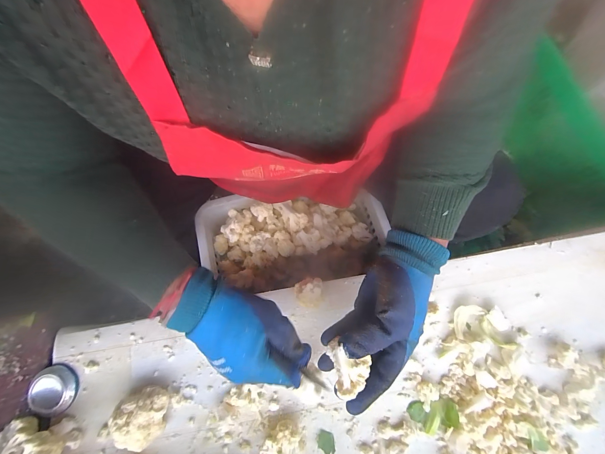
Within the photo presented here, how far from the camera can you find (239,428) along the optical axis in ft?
1.20

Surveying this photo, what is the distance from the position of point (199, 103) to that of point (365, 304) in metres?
0.27

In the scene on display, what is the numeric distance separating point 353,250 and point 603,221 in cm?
58.9

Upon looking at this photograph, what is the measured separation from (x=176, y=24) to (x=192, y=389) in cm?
42.0

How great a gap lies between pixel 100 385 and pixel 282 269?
33.4cm

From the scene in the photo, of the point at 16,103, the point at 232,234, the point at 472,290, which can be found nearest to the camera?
the point at 16,103

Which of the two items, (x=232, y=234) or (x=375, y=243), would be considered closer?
(x=232, y=234)

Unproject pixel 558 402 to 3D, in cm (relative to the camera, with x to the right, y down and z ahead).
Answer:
(36.3, 24.9, 37.7)

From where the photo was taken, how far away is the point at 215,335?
250 millimetres

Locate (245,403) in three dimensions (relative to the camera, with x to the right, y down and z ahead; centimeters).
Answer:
(-7.8, 23.8, 35.9)

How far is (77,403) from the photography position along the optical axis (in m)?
0.37

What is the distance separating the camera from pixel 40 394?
37.0 centimetres

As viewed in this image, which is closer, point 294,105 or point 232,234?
point 294,105

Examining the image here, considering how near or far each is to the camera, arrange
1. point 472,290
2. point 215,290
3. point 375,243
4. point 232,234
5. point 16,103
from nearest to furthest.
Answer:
point 16,103, point 215,290, point 472,290, point 232,234, point 375,243

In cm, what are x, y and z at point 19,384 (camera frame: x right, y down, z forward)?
(-40.1, 22.4, 37.8)

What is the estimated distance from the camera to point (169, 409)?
36.5 cm

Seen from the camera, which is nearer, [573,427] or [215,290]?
[215,290]

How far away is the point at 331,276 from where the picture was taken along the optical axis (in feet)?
1.88

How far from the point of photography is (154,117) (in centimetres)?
18.7

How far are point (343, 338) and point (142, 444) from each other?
29.3cm

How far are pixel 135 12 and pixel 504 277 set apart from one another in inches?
21.82

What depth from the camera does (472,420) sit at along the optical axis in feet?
1.20

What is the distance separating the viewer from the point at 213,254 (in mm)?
539
